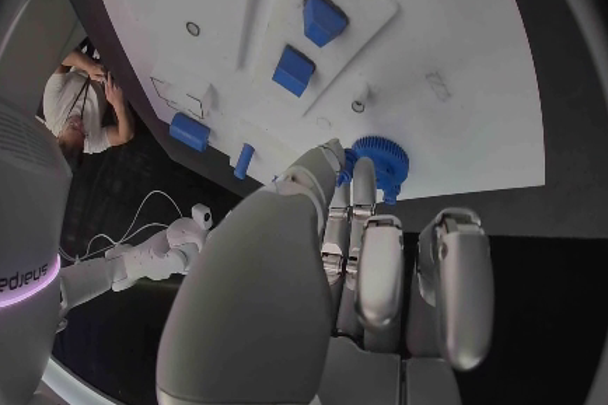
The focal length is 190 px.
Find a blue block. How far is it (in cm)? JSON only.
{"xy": [294, 69], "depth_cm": 10.2}
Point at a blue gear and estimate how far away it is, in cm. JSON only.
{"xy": [392, 166], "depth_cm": 15.5}
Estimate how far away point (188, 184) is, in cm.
118.9
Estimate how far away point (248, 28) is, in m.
0.10
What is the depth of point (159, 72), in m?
0.14
